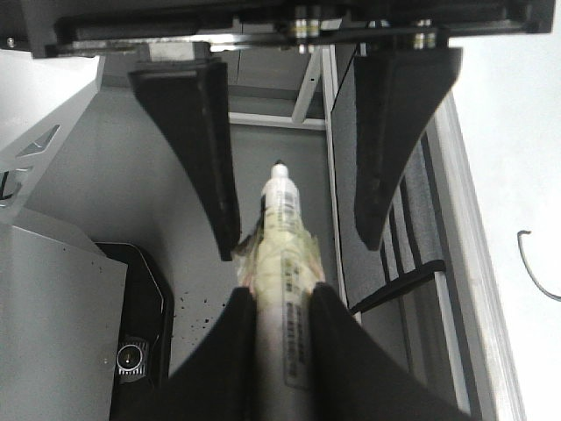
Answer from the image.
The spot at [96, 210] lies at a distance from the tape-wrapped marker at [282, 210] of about 42.8 inches.
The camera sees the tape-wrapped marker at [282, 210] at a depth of 5.6 inches.
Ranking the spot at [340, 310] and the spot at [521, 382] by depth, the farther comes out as the spot at [521, 382].
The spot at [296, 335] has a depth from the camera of 3.9 inches.
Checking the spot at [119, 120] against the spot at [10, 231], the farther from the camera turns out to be the spot at [119, 120].
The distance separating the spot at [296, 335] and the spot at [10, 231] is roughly 22.9 inches.
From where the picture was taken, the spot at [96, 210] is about 43.9 inches away.
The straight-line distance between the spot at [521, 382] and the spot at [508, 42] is 10.2 inches.
